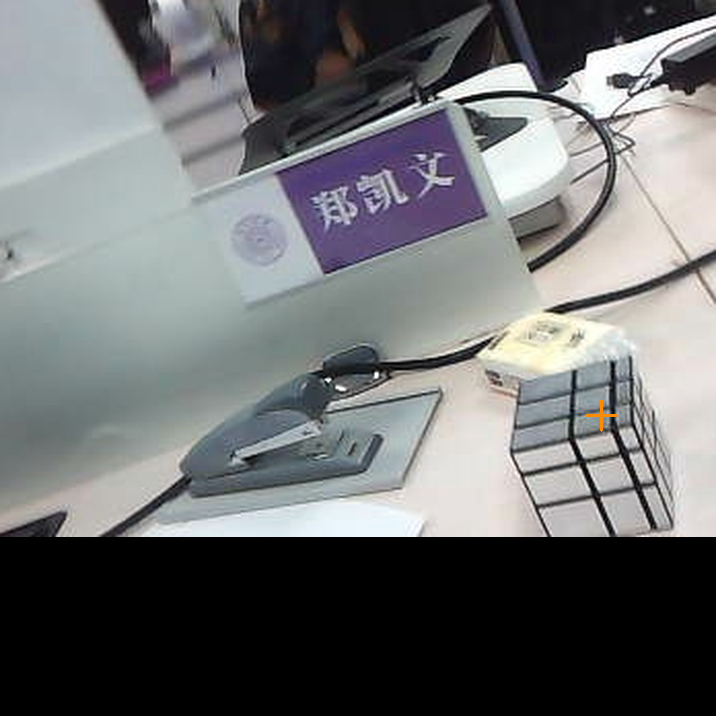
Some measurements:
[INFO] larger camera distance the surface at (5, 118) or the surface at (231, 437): The surface at (5, 118)
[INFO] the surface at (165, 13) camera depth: 371.4 cm
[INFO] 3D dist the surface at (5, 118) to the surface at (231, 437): 35.5 cm
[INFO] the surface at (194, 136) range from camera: 388.7 cm
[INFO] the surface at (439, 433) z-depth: 56.4 cm
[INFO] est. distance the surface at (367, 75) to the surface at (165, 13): 306.3 cm
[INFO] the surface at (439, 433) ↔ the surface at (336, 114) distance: 35.4 cm
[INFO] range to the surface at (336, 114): 82.1 cm
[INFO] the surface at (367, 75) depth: 86.7 cm
